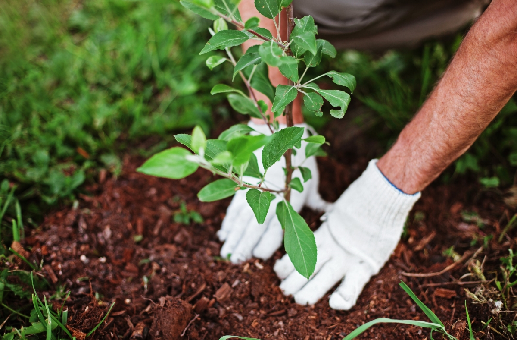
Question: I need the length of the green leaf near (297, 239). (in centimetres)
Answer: 9.3 centimetres

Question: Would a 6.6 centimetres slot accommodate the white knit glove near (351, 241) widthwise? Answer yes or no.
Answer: no

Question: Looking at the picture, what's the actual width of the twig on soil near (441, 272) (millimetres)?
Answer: 6 millimetres

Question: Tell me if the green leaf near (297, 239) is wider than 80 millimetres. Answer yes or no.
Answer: no

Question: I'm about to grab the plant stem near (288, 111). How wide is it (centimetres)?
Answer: 0.8 centimetres

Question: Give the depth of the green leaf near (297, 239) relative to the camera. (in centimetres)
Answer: 50.8 centimetres

